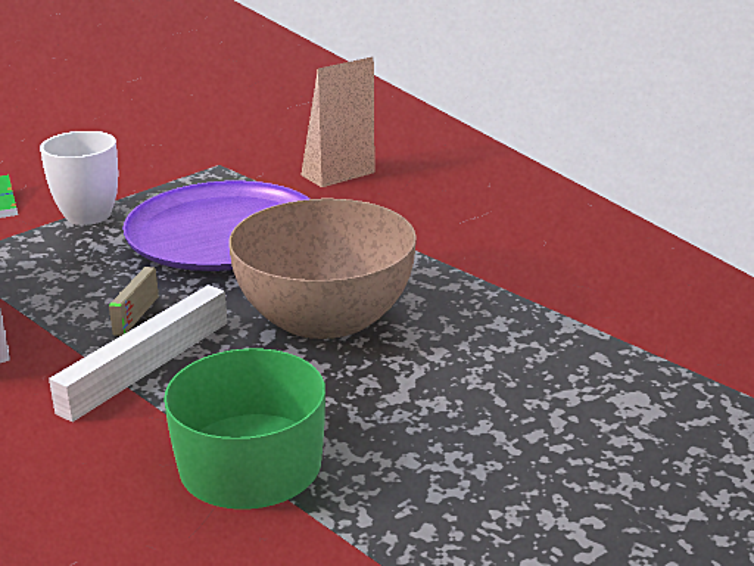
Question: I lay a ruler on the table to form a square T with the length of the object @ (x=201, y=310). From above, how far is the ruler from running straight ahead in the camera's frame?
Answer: roughly 55°

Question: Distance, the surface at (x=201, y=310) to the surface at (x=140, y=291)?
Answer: roughly 0.053 metres

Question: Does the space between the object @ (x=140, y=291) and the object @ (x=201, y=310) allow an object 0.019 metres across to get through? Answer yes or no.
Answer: yes

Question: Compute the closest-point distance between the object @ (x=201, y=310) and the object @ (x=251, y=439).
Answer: roughly 0.068 metres

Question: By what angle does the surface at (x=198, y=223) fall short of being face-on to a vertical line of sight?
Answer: roughly 0°

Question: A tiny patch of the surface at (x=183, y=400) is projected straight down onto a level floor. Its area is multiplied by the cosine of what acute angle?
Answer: roughly 87°

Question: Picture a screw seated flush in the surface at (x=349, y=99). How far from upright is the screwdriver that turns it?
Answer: roughly 90°

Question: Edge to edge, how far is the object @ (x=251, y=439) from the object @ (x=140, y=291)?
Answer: roughly 0.120 metres

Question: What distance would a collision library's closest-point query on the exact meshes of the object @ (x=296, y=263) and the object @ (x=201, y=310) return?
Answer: roughly 0.010 metres

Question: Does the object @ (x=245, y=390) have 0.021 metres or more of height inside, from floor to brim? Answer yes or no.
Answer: yes

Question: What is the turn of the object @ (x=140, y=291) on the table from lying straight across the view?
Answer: roughly 76°

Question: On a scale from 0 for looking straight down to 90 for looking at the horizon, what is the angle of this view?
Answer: roughly 62°

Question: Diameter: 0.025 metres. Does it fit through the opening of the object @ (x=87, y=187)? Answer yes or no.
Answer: yes

